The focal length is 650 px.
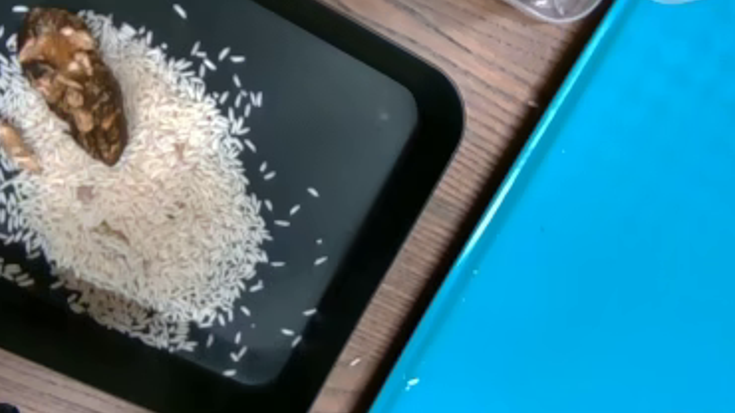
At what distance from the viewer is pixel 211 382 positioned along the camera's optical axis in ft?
1.021

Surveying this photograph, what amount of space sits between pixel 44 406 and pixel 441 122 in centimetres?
23.5

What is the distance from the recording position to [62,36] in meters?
0.258

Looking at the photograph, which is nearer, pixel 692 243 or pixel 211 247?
pixel 211 247

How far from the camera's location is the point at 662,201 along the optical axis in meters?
0.332

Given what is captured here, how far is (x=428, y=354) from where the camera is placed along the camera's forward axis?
0.329m

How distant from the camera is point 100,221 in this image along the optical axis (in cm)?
28.4

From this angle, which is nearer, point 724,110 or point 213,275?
point 213,275

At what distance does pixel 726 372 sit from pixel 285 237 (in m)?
0.253

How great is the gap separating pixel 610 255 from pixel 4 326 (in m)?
0.295

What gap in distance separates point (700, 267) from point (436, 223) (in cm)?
14.5

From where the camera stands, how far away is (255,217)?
0.298 metres

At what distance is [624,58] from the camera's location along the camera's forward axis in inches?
12.33

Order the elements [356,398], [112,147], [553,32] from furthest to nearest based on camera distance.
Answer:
[356,398] > [553,32] > [112,147]

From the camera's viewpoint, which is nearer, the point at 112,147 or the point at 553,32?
the point at 112,147

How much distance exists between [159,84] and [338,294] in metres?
0.127

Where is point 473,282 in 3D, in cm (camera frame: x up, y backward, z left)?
(-3.8, -32.5, -5.3)

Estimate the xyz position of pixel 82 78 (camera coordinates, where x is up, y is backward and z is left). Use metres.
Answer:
(0.052, -0.255, 0.115)

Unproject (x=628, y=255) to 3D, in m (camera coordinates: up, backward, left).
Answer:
(-0.025, -0.335, -0.133)

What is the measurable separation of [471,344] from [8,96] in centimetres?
24.6

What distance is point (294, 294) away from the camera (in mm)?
310

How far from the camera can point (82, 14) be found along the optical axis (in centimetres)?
27.0

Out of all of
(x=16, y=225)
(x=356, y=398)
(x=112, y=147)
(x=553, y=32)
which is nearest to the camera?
(x=112, y=147)
